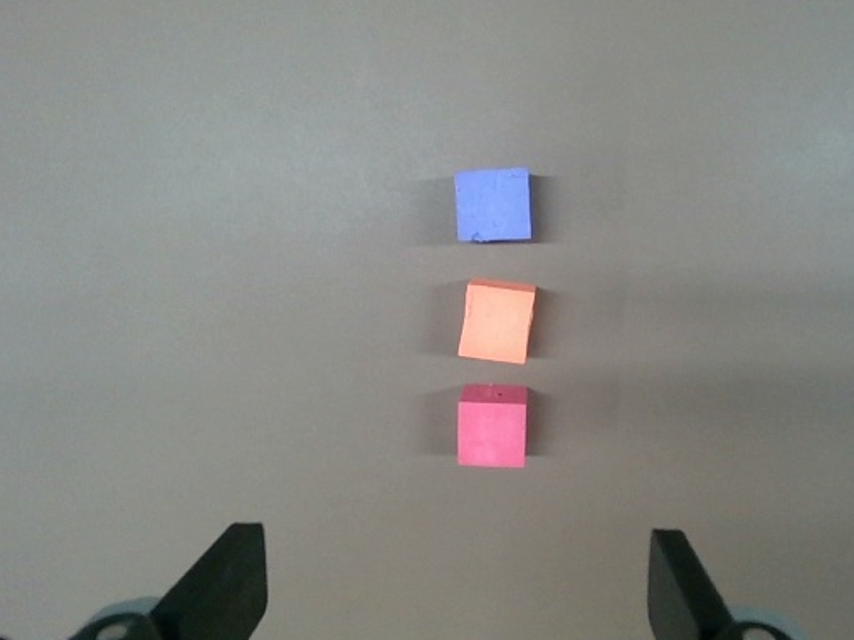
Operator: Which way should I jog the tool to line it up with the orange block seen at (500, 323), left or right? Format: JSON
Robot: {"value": "right"}
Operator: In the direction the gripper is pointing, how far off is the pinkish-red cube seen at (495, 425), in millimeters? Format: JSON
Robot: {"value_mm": 406}
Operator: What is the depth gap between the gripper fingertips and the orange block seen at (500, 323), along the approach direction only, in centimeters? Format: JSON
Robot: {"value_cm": 39.9}
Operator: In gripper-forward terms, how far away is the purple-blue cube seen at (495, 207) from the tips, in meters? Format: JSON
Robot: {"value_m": 0.393}
